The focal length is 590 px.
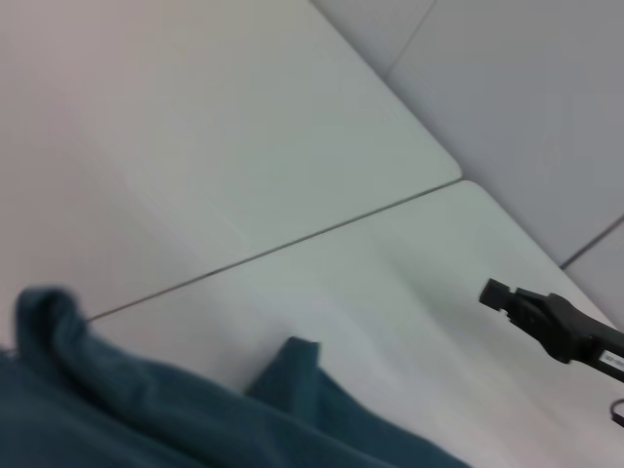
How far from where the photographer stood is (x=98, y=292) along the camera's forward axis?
0.467 meters

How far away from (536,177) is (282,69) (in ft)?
1.189

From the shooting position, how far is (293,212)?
62.8cm

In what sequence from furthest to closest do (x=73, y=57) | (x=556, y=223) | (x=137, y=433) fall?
(x=556, y=223) > (x=73, y=57) > (x=137, y=433)

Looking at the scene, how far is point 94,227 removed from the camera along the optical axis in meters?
0.503

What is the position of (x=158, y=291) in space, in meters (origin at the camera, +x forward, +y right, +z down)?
(0.492, -0.122, 0.044)

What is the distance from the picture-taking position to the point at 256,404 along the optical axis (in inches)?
17.63

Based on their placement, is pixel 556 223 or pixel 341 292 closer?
pixel 341 292

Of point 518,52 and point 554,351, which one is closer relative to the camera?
point 554,351

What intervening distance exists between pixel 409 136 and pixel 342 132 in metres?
0.121

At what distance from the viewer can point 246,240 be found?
0.572 m

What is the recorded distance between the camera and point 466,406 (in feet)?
1.845

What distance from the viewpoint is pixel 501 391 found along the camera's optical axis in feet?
1.954

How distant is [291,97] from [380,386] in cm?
40.1

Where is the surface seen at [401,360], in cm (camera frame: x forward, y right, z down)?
(56.2, 9.0, 11.6)

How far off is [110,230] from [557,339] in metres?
0.396

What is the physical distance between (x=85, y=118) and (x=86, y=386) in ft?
0.935

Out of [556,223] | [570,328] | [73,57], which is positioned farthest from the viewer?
[556,223]

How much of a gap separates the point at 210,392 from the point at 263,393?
5.1cm

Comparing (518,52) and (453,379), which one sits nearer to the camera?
(453,379)

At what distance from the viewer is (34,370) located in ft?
1.322

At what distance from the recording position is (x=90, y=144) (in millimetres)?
560

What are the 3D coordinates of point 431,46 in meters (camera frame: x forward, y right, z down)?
(0.823, 0.173, -0.263)
